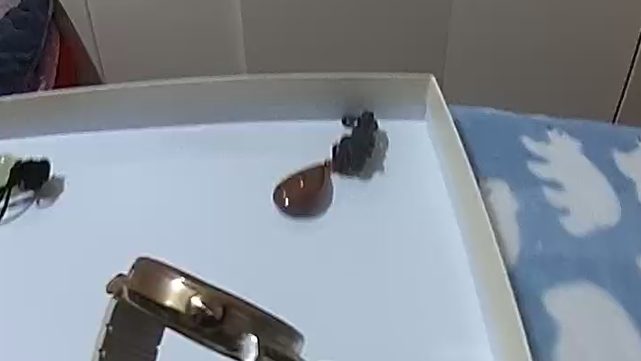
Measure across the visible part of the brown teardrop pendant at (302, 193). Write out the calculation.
Actual span ≈ 3.3 cm
Opposite edges: (274, 203), (332, 184)
Span in pixels = √((332 − 274)² + (203 − 184)²) = 61 px
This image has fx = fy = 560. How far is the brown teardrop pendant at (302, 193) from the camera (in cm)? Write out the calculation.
Depth = focal length × actual span ÷ span in pixels = 560 × 3.3 ÷ 61 = 30.3 cm
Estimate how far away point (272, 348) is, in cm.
10.7
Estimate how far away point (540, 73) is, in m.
1.020
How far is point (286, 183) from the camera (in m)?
0.293
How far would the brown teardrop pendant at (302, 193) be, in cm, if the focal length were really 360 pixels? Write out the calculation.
Depth = focal length × actual span ÷ span in pixels = 360 × 3.3 ÷ 61 = 19.5 cm
